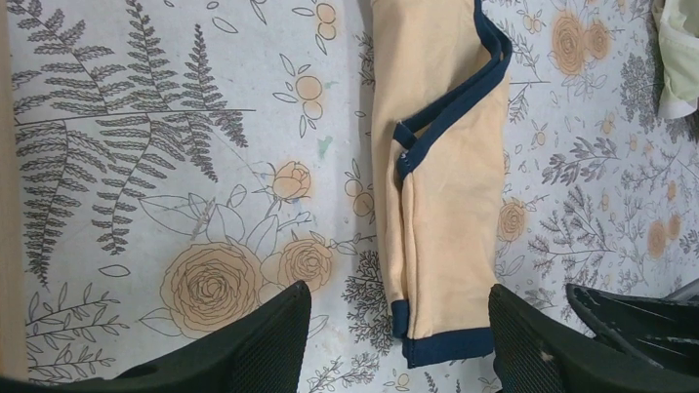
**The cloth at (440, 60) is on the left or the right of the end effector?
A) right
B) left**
A

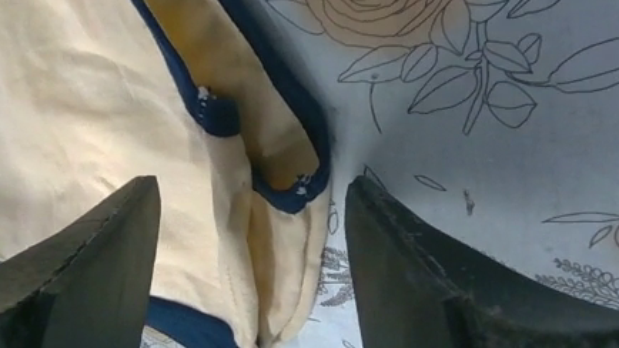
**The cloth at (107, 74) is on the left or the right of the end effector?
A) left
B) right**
A

